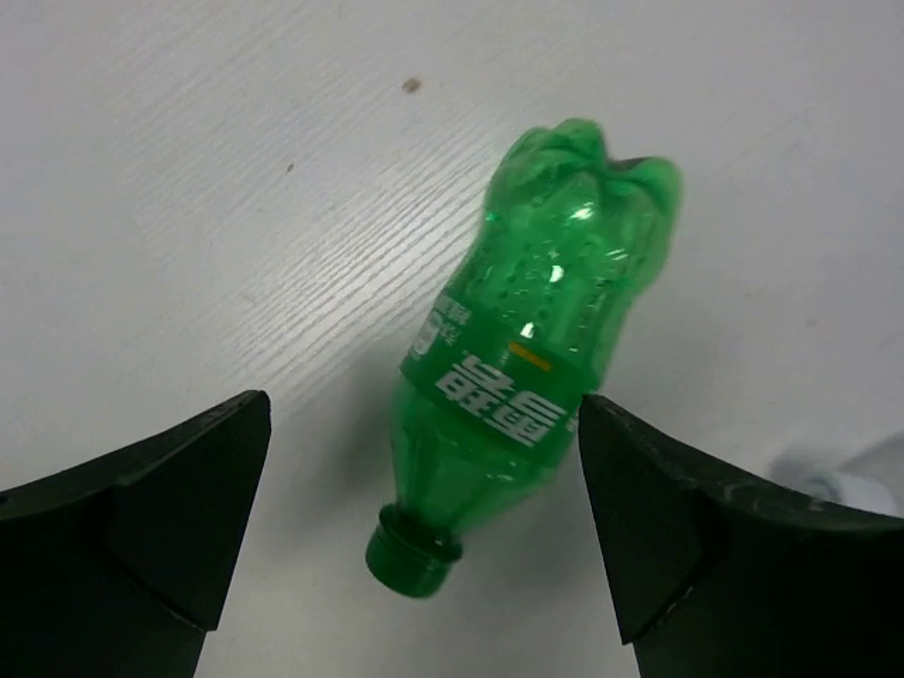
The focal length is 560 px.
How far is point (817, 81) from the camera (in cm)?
20.6
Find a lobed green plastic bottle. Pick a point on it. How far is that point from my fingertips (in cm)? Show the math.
Where the fingertips would meet: pixel (421, 407), depth ≈ 14.9 cm
Lobed green plastic bottle: pixel (543, 326), depth ≈ 15.6 cm
Forward = object depth - fingertip depth = 15.6 - 14.9 = 0.7 cm
Right of the fingertips ≈ 3.4 cm
Down from the fingertips ≈ -2.2 cm
Total distance = √(forward² + right² + down²) = √(0.7² + 3.4² + (-2.2)²) = 4.1 cm
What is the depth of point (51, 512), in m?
0.070
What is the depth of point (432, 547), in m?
0.183
